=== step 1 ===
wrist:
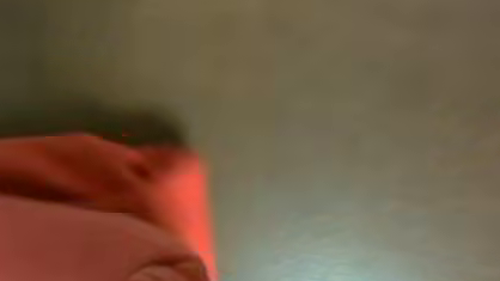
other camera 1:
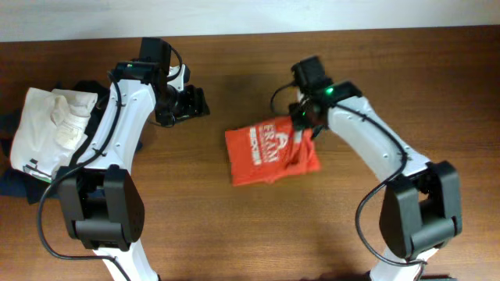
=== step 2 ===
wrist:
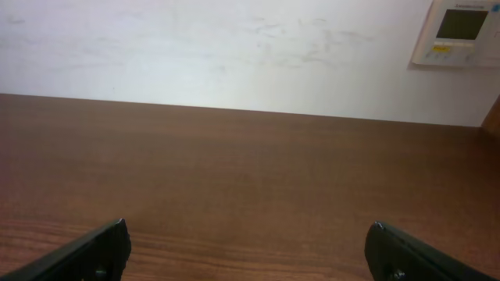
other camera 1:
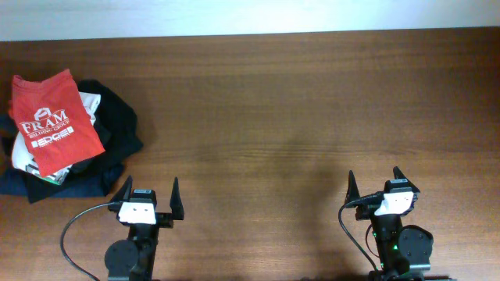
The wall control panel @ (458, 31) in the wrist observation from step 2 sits 506 mm from the camera.
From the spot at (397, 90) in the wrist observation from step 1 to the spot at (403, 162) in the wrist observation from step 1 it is 36 mm.
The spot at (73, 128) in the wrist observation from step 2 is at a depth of 506 mm.
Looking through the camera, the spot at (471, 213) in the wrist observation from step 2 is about 355 mm away.
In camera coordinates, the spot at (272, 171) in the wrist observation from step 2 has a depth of 418 mm.
